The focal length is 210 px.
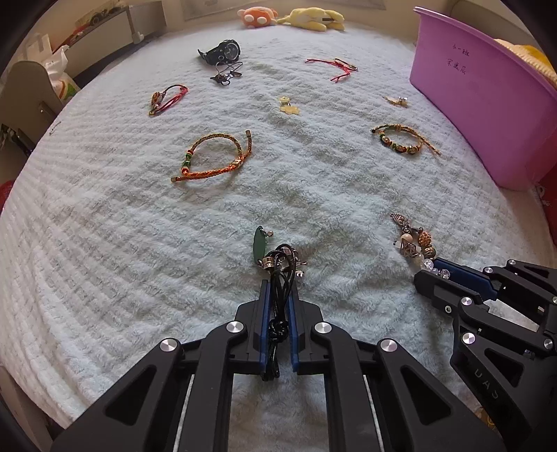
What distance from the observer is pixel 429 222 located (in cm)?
14.7

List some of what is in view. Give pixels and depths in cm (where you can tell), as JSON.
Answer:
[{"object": "pale blue fluffy blanket", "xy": [139, 243], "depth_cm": 13.4}, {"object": "knotted black leather cord necklace", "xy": [280, 288]}]

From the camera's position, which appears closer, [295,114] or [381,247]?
[381,247]

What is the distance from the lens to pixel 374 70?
304mm

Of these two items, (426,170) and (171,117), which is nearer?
(426,170)

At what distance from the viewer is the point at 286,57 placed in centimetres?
29.9

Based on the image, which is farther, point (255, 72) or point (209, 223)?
point (255, 72)

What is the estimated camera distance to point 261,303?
0.318 feet

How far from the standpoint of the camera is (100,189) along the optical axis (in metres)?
0.159

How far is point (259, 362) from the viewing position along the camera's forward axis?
0.216 ft

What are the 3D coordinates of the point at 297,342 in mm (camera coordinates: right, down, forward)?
(7, 42, 74)

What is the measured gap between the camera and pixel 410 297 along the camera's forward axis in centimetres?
11.9

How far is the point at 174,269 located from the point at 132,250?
0.042m

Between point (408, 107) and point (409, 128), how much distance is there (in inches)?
3.42

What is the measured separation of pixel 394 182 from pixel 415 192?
23 millimetres

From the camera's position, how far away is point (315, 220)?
0.143 metres

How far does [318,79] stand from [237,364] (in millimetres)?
332

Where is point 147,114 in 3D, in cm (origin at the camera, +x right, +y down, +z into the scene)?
(-18.2, -16.4, 22.0)
